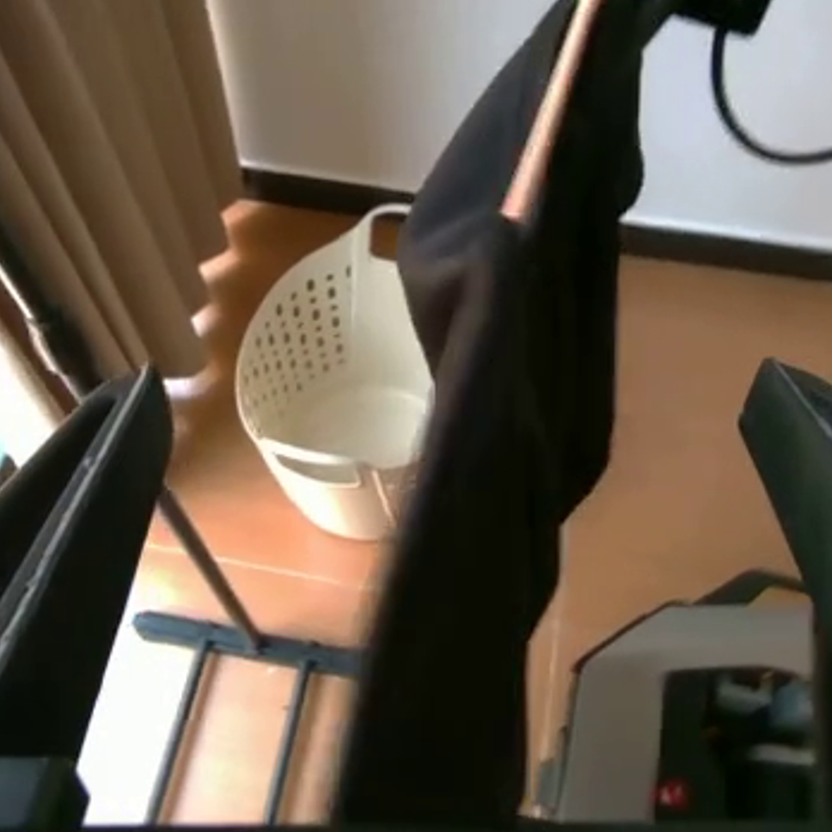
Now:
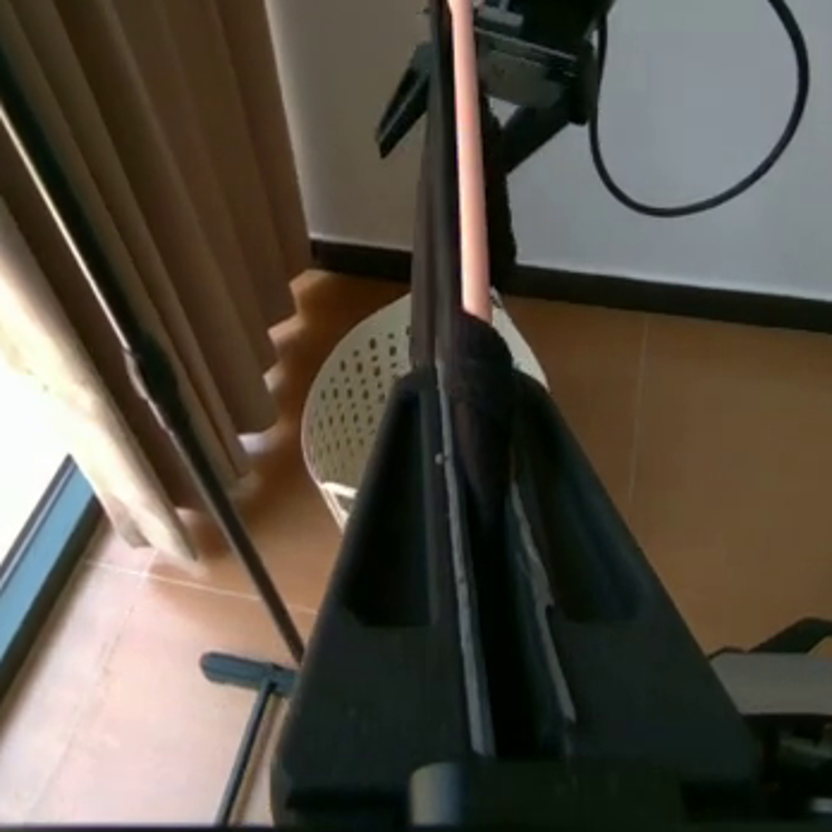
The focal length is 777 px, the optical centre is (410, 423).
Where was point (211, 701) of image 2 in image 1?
[147, 658]
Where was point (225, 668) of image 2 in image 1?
[159, 626]
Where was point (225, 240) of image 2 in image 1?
[147, 169]
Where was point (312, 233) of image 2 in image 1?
[243, 160]
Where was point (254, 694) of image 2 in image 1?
[191, 652]
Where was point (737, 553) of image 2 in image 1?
[680, 500]
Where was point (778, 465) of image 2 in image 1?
[721, 411]
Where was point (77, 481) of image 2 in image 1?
out of view
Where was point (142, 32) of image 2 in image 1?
out of view
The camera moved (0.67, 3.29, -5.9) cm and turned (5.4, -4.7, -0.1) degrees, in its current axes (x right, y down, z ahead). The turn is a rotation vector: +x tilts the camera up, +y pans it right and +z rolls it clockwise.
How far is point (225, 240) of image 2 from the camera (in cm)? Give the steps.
In image 1: (147, 169)
Lens distortion: small
Corrected for the turn = (147, 169) rotated by (-5.4, 4.7, 0.1) degrees = (222, 252)
Shift in y = 252 - 240 = 12 px
Pixels from centre = 252 - 423 = -171 px
Depth = (focal length * move down - pixels from centre * move ahead) / shift = (777 * 3.29 - (-171) * (-5.9)) / 12 = (2556.33 - 1008.9) / 12 = 1547.43 / 12 = 129.0 cm
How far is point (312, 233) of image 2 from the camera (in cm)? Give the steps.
In image 1: (243, 160)
Lens distortion: small
Corrected for the turn = (243, 160) rotated by (-5.4, 4.7, 0.1) degrees = (313, 242)
Shift in y = 242 - 233 = 9 px, too small to triangulate
Estimated depth ≈ 181.0 cm
